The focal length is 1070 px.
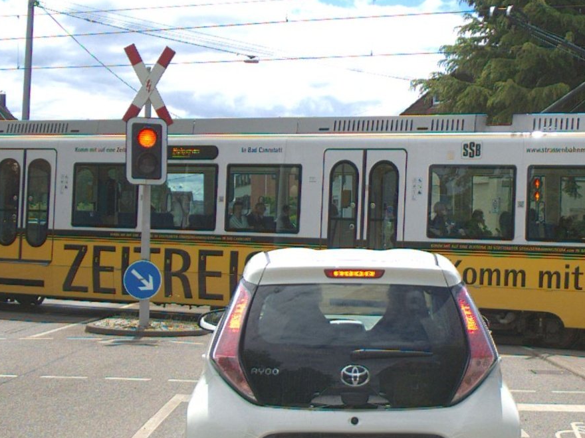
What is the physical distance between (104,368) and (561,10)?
19655 mm

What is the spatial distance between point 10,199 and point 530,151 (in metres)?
10.4

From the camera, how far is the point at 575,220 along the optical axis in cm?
1704

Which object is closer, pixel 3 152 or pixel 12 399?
pixel 12 399

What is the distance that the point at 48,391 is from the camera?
1078 cm

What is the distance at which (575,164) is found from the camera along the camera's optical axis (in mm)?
16979

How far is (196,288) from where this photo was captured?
65.1 ft

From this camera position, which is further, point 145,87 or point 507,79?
point 507,79

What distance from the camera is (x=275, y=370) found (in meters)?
4.98

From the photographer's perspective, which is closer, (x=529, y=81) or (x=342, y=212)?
(x=342, y=212)

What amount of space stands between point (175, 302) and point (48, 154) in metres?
3.97

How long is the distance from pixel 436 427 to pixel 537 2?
2119cm

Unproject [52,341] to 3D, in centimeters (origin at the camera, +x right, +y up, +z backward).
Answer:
(-349, -170, -1581)

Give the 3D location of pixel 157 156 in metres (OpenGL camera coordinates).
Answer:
(-2.13, 0.95, -17.10)

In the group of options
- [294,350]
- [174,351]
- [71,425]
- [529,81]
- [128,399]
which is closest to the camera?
[294,350]

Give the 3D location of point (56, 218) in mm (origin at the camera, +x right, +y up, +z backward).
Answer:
(-4621, 5, -21383)

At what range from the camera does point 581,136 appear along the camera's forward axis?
16994 mm

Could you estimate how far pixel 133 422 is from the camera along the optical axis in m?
9.00

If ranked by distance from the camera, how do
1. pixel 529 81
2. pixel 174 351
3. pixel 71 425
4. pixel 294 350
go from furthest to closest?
pixel 529 81 > pixel 174 351 > pixel 71 425 > pixel 294 350

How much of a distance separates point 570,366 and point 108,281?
9787 millimetres

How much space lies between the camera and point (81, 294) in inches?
825

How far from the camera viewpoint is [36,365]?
1282 centimetres

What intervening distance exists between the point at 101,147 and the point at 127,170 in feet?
2.41
